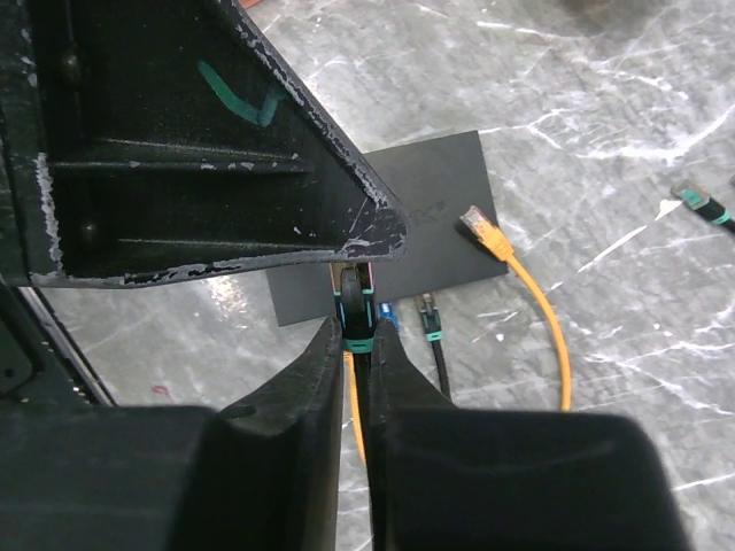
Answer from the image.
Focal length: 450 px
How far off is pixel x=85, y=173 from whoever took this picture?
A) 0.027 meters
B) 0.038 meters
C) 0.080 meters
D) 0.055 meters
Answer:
C
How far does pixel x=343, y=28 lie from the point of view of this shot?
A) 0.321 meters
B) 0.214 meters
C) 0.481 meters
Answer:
A
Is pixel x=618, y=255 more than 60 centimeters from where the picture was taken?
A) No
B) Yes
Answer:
A
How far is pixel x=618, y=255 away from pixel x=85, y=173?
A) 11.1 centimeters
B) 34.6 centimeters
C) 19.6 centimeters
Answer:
B
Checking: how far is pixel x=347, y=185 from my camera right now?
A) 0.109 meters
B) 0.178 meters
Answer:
A
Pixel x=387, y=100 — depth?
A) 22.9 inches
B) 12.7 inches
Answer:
B
